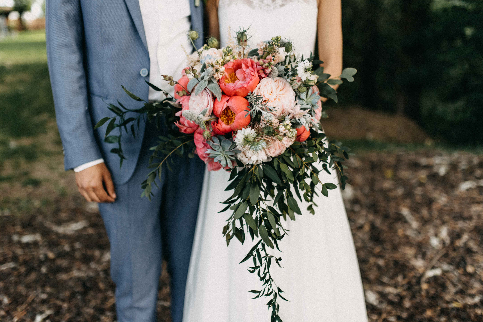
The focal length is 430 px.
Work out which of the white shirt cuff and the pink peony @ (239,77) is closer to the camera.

The pink peony

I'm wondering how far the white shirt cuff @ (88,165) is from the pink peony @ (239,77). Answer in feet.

1.7 ft

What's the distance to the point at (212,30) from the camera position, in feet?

4.6 ft

